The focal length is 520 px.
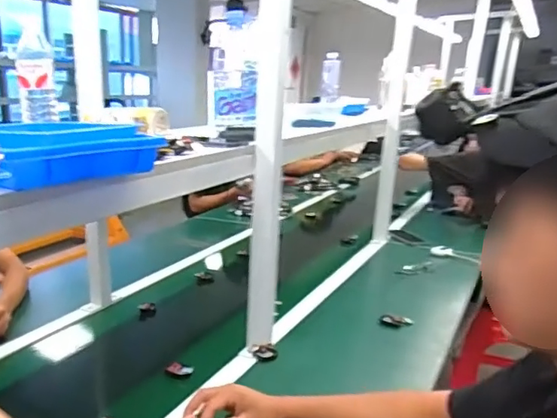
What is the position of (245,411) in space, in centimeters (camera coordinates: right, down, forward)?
(-4.8, 28.7, 72.4)

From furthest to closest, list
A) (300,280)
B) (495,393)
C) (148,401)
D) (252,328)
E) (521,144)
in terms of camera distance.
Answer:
(300,280), (252,328), (148,401), (495,393), (521,144)

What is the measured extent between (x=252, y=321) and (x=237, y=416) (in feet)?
1.06

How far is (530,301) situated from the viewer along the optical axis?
49.9 cm

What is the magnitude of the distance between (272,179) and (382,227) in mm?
907

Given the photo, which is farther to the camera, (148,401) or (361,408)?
(148,401)

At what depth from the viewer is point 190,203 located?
2.40 m

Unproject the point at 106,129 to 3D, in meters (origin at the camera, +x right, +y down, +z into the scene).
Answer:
(-0.199, -0.092, 0.582)

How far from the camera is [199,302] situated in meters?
1.43

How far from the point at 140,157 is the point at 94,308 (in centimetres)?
67.5

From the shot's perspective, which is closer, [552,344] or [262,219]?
[552,344]

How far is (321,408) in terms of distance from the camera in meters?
0.75

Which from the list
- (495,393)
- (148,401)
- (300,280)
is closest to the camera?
(495,393)

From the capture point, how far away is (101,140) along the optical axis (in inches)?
22.64

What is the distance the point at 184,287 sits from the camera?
1.41 m

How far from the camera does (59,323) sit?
3.543ft

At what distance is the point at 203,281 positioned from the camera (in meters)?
1.43

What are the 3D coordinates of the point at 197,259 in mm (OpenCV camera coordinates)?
(-229, 141, 1432)

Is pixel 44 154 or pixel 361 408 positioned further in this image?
pixel 361 408

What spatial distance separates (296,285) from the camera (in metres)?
1.80

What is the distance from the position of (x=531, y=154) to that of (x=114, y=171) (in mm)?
394

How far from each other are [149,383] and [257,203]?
1.292 feet

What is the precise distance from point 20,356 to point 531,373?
2.911 ft
